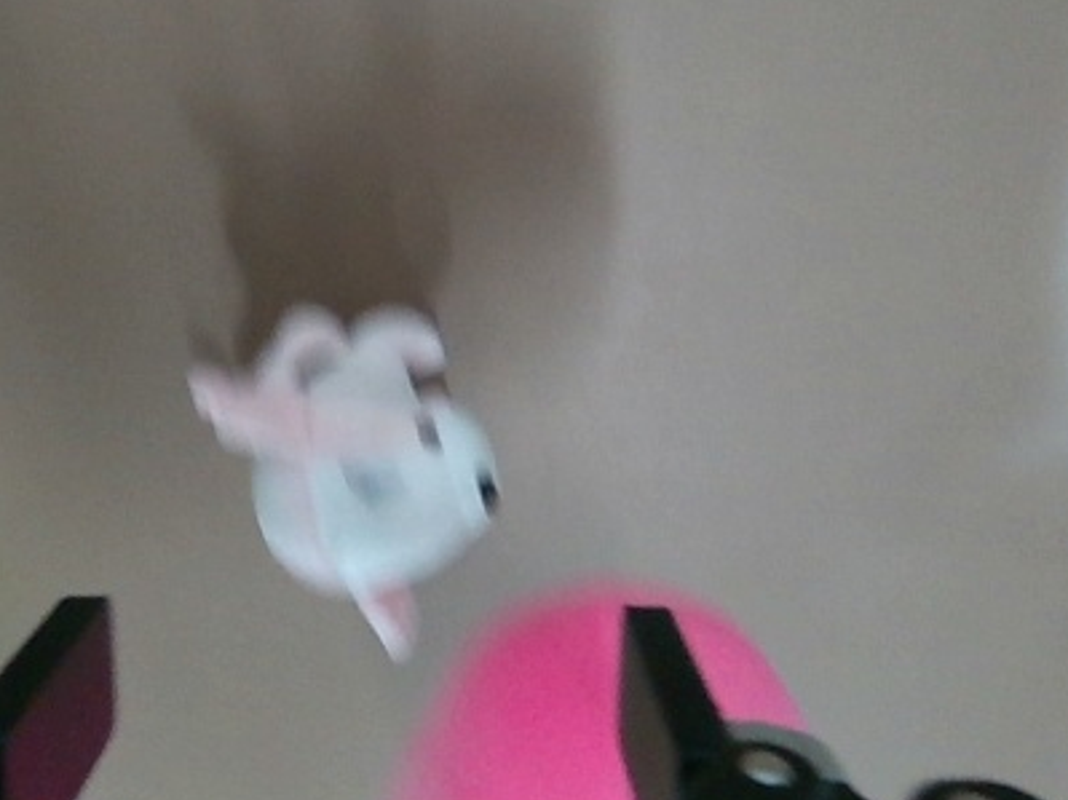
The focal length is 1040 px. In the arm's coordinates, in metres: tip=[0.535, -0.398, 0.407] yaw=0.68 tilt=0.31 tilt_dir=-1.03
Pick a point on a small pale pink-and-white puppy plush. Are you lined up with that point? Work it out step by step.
Small pale pink-and-white puppy plush: pixel (373, 482)
Where the gripper would land: (440, 119)
Error right in the image ≈ -0.036 m
Error up in the image ≈ -0.174 m
Image right, in the arm's axes = (cos(yaw), sin(yaw)) = (cos(0.68), sin(0.68)) = (0.778, 0.629)
Image up, in the arm's axes = (-sin(yaw), cos(yaw)) = (-0.629, 0.778)
Move = error right · image right + error up · image up = -0.036 · (0.778, 0.629) + (-0.174) · (-0.629, 0.778) = (0.081, -0.158) m
Target = tip + move = (0.535, -0.398) + (0.081, -0.158) = (0.616, -0.556) m
Length of the move = √(0.081² + (-0.158)²) = 0.178 m
Lined up (within 0.02 m)? 0.178 ≥ 0.02, so no
